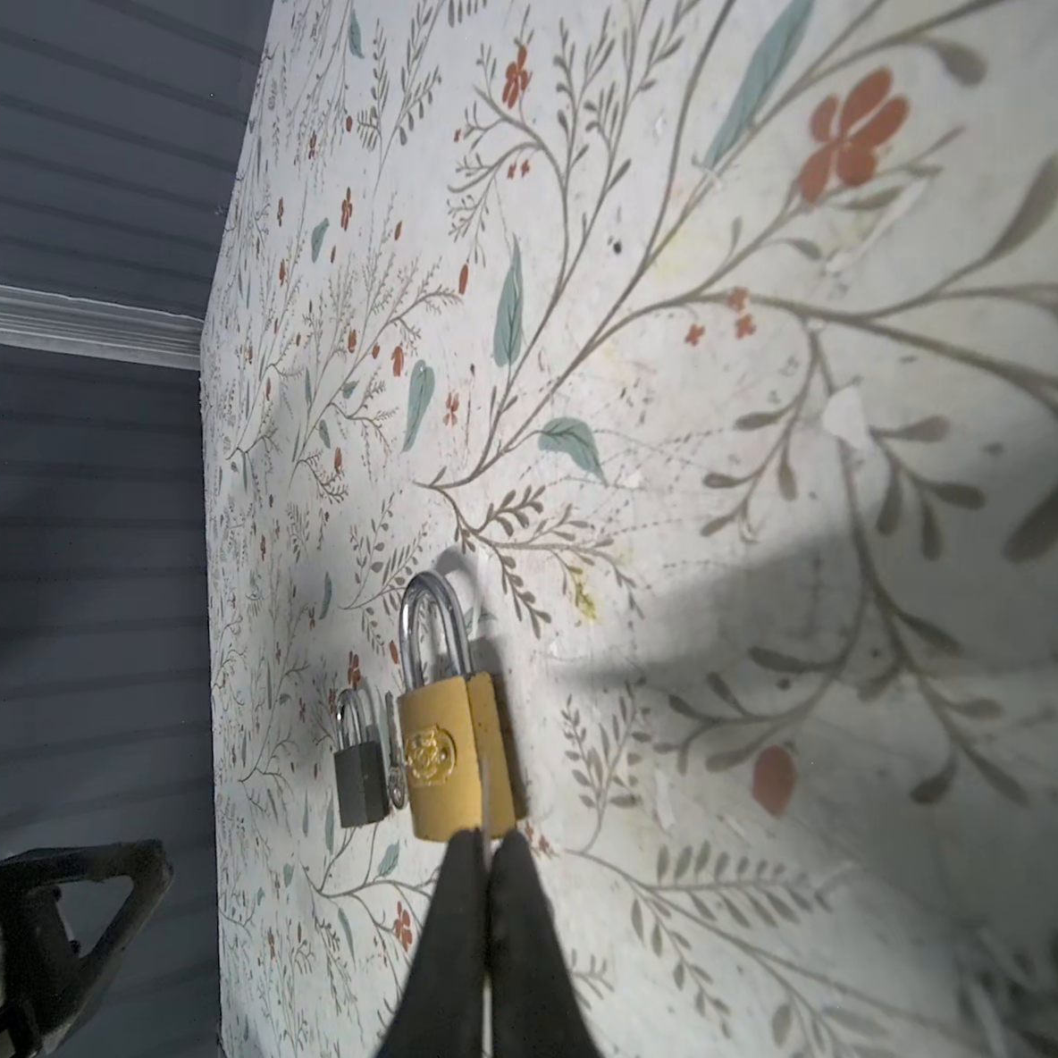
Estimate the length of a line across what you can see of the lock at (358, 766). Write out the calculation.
Actual span ≈ 5.4 cm
Opposite edges: (352, 690), (364, 824)
Apparent span = √((364 − 352)² + (824 − 690)²) = 135 px
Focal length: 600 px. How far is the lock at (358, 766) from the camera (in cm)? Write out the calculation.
Distance from the camera = focal length × actual span / apparent span = 600 × 5.4 / 135 = 24.0 cm
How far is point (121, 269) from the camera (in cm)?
68.3
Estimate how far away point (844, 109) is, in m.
0.090
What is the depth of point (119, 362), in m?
0.753
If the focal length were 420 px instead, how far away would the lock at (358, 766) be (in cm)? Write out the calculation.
Distance from the camera = focal length × actual span / apparent span = 420 × 5.4 / 135 = 16.8 cm
